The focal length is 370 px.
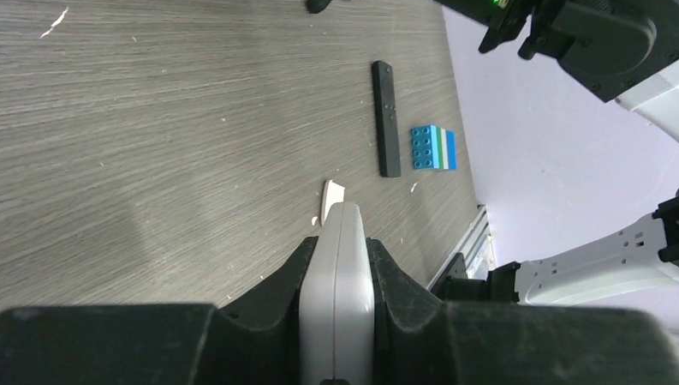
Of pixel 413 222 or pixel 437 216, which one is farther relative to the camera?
pixel 437 216

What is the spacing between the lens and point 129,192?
0.759 ft

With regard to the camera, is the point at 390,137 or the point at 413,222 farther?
the point at 413,222

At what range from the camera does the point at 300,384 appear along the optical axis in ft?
0.248

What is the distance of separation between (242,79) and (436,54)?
471 millimetres

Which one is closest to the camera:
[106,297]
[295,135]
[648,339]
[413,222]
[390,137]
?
[648,339]

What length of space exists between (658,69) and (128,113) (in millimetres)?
316

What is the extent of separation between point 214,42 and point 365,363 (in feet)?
0.928

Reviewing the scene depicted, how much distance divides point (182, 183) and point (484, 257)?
2.254 feet

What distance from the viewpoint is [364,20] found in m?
0.476

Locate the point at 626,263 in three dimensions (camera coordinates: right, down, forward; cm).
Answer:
(29.6, 7.3, 37.1)

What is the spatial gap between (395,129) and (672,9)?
12.75 inches

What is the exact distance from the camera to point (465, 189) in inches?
29.30

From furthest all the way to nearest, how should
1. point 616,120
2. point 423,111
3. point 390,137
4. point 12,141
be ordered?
1. point 616,120
2. point 423,111
3. point 390,137
4. point 12,141

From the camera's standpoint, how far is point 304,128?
1.205ft

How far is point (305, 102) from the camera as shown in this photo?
37.0cm

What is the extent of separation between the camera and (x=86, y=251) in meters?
0.210

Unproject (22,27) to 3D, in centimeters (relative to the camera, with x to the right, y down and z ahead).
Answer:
(-16.5, -8.6, 19.6)

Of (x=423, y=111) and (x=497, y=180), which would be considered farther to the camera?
(x=497, y=180)

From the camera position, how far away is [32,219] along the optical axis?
19.2 centimetres

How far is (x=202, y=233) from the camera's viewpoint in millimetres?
270

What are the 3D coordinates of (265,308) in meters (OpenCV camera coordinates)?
(-0.015, 0.024, 0.076)

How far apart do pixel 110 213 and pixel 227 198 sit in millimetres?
84
